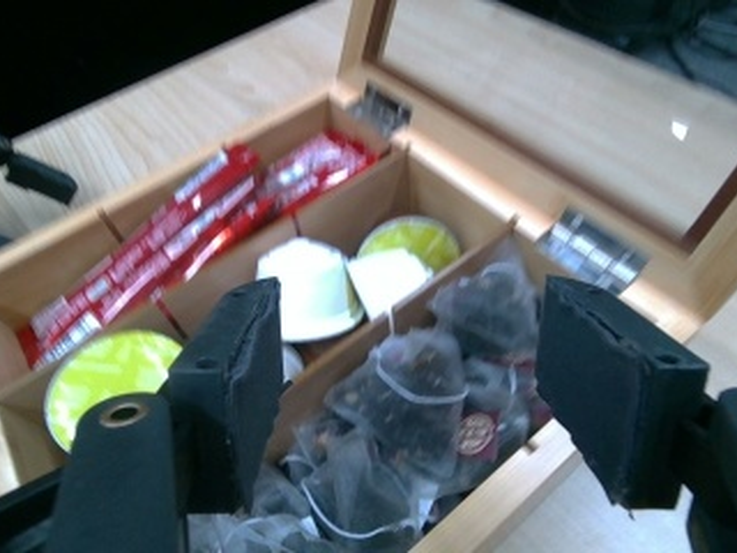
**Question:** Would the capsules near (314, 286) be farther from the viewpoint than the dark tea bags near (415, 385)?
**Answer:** Yes.

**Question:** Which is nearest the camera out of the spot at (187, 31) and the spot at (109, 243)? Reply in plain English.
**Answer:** The spot at (109, 243), I think.

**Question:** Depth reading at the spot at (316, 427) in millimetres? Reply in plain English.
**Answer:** About 192 mm.

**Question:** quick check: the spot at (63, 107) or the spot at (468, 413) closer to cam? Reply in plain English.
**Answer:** That would be the spot at (468, 413).

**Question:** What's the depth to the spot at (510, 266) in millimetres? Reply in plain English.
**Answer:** Approximately 199 mm.

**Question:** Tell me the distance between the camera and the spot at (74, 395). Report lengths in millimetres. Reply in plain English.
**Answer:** The depth is 184 mm.

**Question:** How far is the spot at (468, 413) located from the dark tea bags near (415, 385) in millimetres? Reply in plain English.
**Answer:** Around 24 mm.

